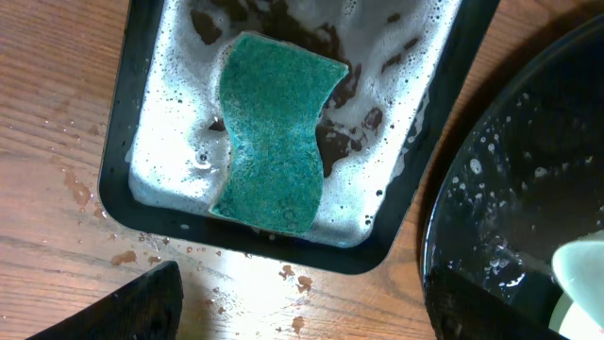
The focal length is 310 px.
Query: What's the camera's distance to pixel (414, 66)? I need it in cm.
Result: 20.9 centimetres
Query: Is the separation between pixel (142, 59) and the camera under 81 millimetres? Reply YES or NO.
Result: NO
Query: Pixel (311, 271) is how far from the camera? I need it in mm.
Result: 255 millimetres
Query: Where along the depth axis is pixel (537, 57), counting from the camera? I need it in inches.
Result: 8.5 inches
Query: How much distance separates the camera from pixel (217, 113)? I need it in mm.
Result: 199 millimetres
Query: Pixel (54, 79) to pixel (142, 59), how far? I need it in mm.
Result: 65 millimetres
